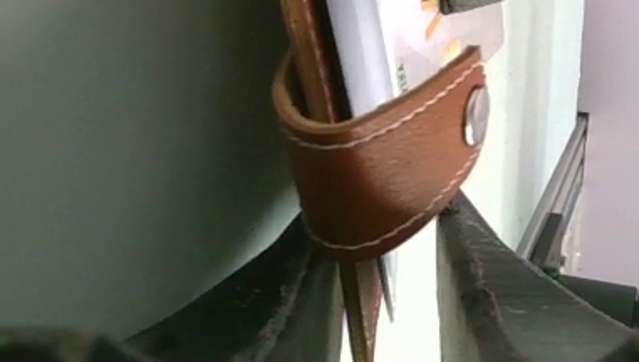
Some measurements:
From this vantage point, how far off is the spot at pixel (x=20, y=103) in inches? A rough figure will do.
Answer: Approx. 3 in
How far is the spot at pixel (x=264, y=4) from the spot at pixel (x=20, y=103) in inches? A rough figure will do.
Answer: Approx. 2 in
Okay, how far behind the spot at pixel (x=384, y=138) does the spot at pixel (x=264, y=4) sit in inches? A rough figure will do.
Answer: Approx. 1 in
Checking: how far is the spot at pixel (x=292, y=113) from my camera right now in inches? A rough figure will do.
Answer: Approx. 4 in
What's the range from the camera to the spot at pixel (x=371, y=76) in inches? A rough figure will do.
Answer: Approx. 4 in
